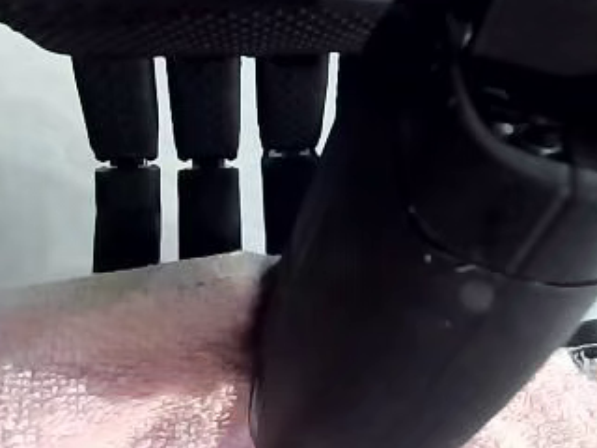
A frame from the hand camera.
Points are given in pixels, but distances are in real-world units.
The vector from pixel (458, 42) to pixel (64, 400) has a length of 7 cm.
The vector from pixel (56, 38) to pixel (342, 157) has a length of 4 cm.
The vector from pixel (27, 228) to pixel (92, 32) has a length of 16 cm.
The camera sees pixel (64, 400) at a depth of 8 cm.
